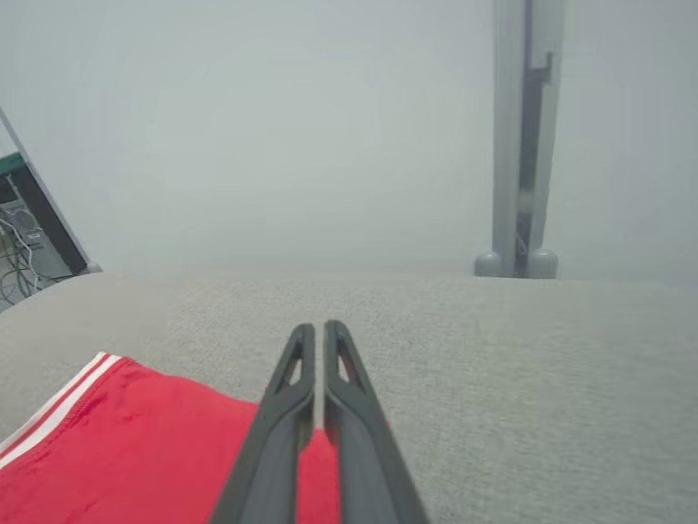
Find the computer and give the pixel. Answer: column 12, row 231
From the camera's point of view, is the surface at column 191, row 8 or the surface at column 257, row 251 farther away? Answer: surface at column 257, row 251
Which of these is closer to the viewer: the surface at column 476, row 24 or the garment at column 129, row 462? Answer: garment at column 129, row 462
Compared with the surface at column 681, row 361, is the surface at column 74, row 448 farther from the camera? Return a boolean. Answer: false
